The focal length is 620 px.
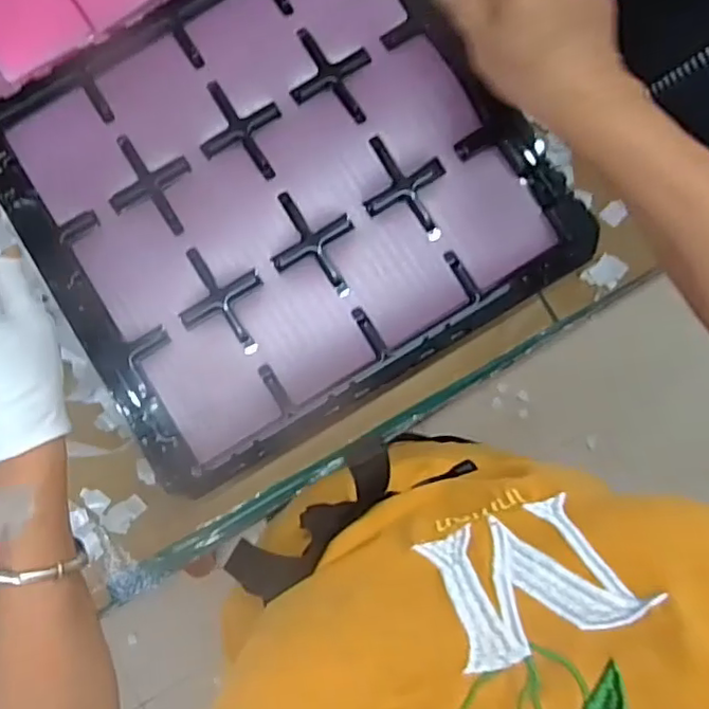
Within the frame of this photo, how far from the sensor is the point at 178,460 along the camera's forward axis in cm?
43.9

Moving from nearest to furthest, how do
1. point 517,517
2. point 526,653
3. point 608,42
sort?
point 526,653 → point 517,517 → point 608,42

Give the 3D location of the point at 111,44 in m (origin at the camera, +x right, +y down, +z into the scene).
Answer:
(-0.188, -0.240, 0.440)

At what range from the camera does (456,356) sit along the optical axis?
61.2cm

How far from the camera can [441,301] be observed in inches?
19.06

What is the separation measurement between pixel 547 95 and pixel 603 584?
29.0 cm

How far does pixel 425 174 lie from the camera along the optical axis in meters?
0.482

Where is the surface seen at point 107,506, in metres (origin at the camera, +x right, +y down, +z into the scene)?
(-0.234, 0.142, 0.553)

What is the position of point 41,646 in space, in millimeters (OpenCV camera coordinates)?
(-177, 164, 328)

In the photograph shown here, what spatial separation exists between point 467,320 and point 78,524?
0.384 meters

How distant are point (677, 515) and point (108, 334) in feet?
1.156

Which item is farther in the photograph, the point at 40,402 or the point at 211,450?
the point at 211,450

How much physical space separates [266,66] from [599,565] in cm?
39.6

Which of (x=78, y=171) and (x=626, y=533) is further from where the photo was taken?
(x=78, y=171)

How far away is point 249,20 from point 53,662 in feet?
1.504

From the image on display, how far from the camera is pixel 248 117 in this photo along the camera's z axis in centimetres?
45.9

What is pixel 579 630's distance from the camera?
0.234 m

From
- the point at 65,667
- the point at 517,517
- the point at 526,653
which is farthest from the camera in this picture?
the point at 65,667

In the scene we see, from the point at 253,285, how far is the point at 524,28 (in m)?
0.236

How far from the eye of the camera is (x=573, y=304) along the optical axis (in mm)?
643

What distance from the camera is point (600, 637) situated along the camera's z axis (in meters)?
0.229

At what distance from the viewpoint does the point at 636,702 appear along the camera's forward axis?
208 mm
